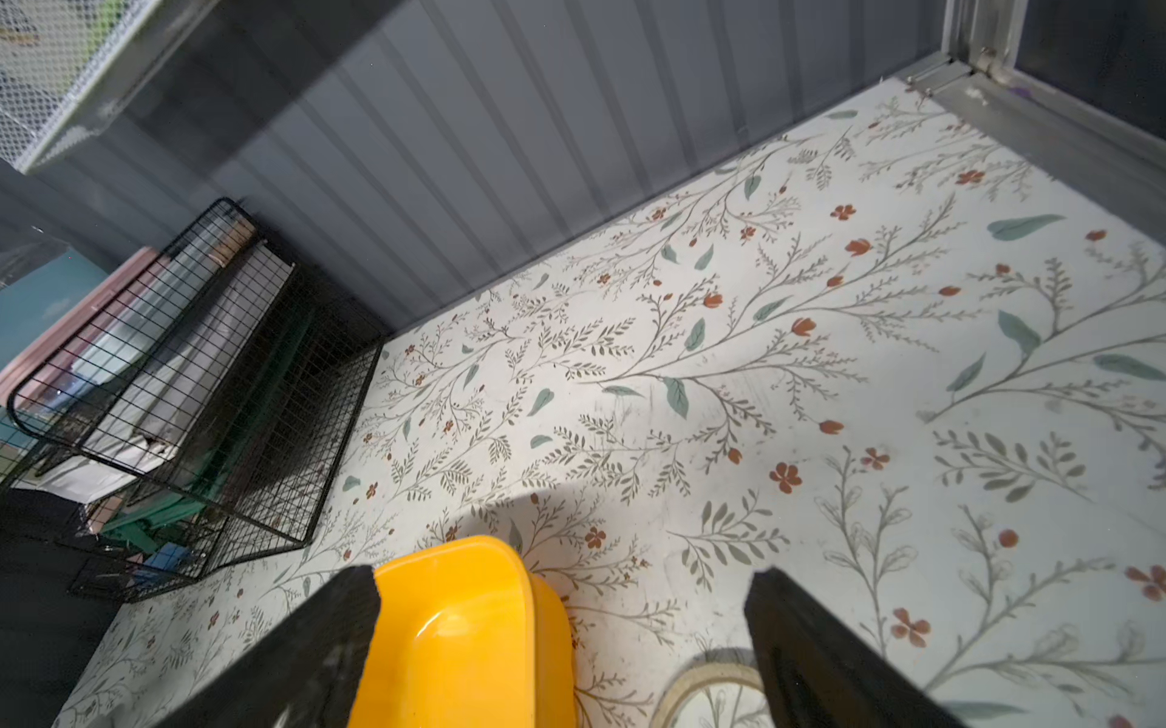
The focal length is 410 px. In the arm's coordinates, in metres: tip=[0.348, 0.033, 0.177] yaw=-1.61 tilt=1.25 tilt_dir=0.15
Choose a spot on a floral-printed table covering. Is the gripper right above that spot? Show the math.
Floral-printed table covering: pixel (832, 372)
Where the gripper would land: (731, 675)
Error right in the image ≈ 0.100 m
Error up in the image ≈ 0.145 m
Image right, in the arm's axes = (cos(yaw), sin(yaw)) = (cos(-1.61), sin(-1.61)) = (-0.039, -0.999)
Image up, in the arm's axes = (-sin(yaw), cos(yaw)) = (0.999, -0.039)
Move = error right * image right + error up * image up = 0.100 * (-0.039, -0.999) + 0.145 * (0.999, -0.039) = (0.141, -0.106) m
Target = tip + move = (0.348, 0.033) + (0.141, -0.106) = (0.489, -0.073) m
Distance to move = sqrt(0.141^2 + (-0.106)^2) = 0.176 m
Lined up (within 0.02 m)? 0.176 >= 0.02, so no
